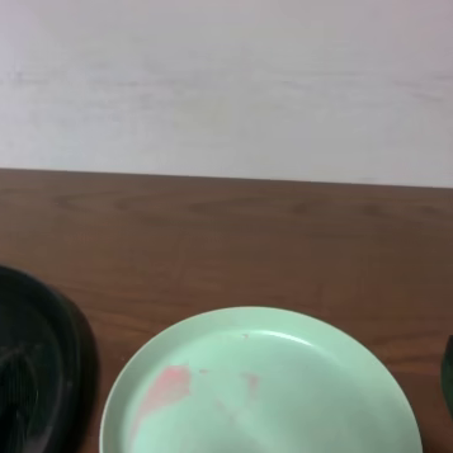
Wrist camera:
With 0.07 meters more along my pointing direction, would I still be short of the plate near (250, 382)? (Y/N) Y.
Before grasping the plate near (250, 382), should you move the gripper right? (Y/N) Y.
